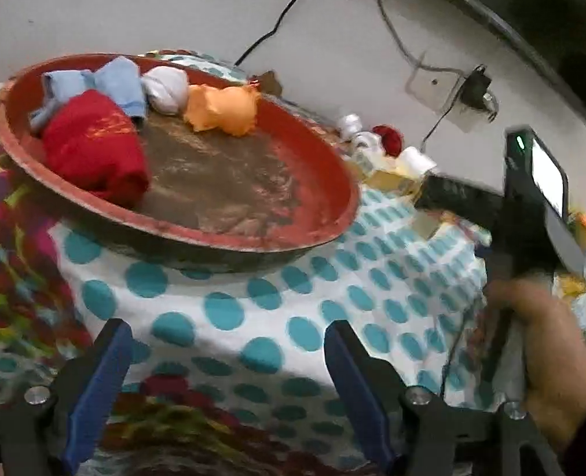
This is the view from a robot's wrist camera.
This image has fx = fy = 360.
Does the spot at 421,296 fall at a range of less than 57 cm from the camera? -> Yes
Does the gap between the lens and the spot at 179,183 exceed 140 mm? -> Yes
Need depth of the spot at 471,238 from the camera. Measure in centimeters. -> 50.5 cm
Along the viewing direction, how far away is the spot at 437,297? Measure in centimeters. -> 31.9 cm
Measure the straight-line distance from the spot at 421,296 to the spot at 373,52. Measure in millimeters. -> 454 mm
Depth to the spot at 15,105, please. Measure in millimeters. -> 203 mm
